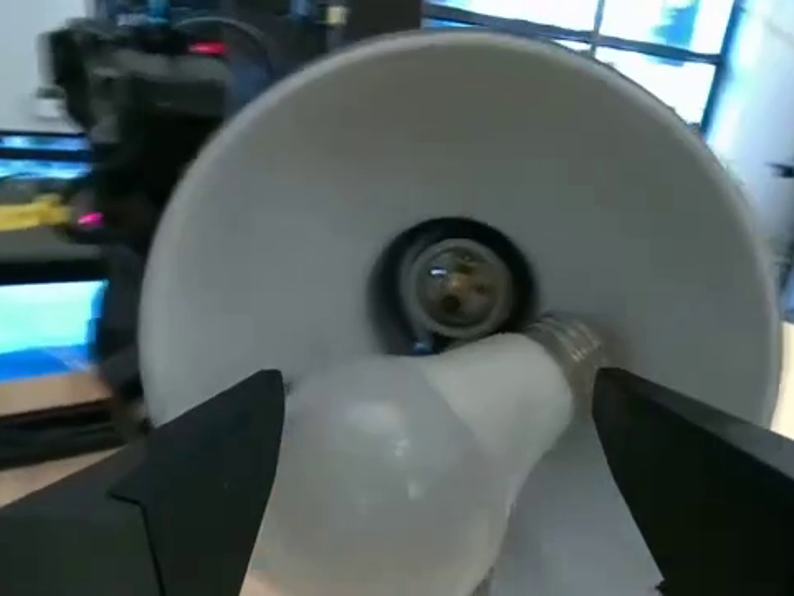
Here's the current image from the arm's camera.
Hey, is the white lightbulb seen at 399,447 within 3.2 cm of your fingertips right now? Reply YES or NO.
YES

